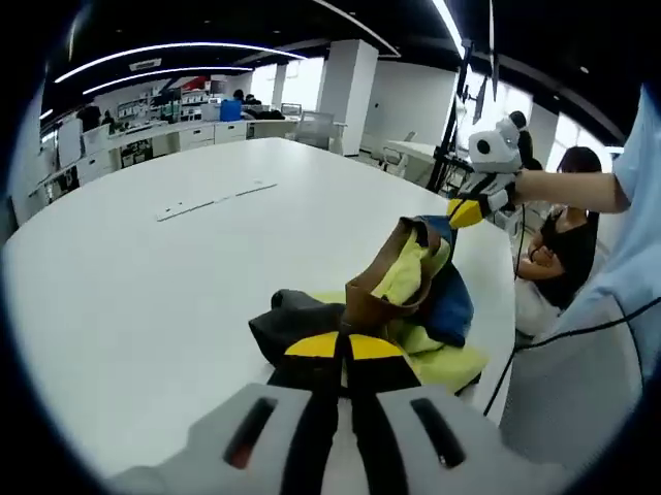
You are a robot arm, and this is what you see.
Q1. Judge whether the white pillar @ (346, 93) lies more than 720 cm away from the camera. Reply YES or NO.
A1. NO

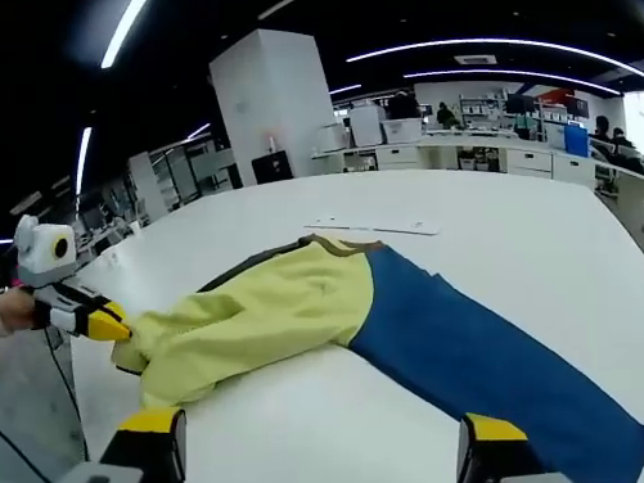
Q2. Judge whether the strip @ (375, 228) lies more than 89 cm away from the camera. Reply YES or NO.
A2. NO

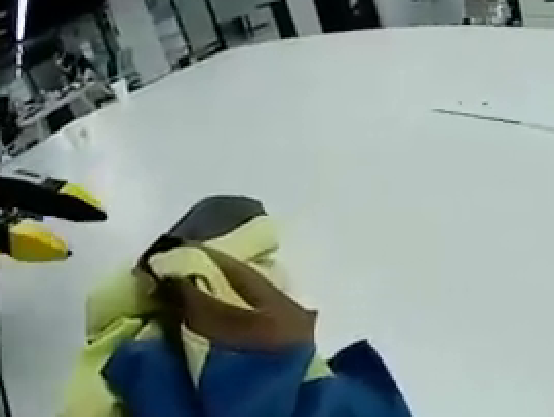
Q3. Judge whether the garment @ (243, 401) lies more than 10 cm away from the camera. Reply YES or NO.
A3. YES

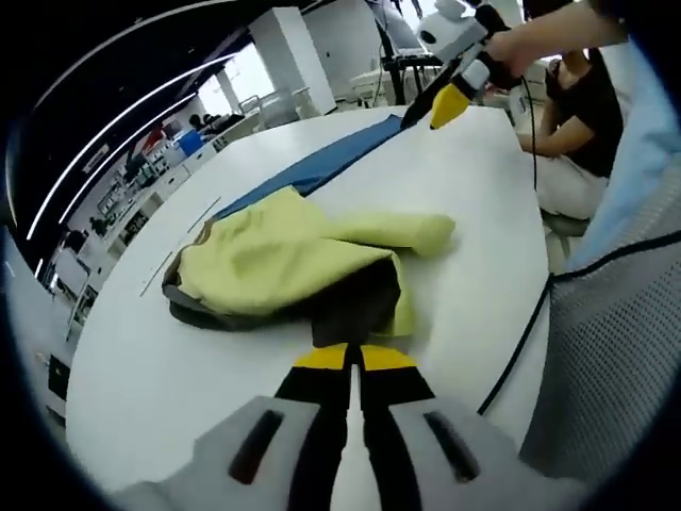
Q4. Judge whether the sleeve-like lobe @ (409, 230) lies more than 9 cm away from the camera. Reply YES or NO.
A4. YES

